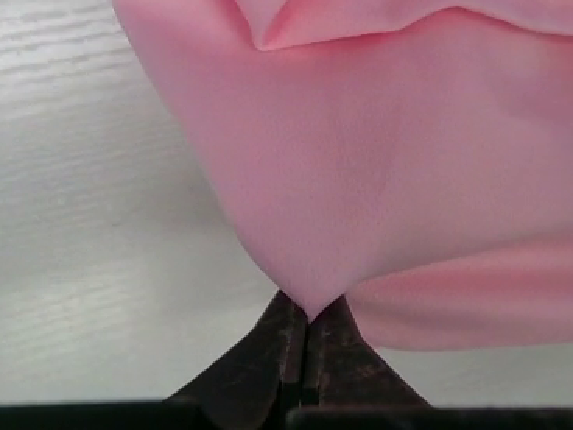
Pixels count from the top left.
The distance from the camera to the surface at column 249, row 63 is 19 centimetres.
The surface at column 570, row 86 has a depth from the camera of 21 centimetres.
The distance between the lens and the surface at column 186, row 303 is 22 centimetres.
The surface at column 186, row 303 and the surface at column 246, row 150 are 6 centimetres apart.
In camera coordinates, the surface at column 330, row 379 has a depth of 9 centimetres.
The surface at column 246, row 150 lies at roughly 20 centimetres from the camera.
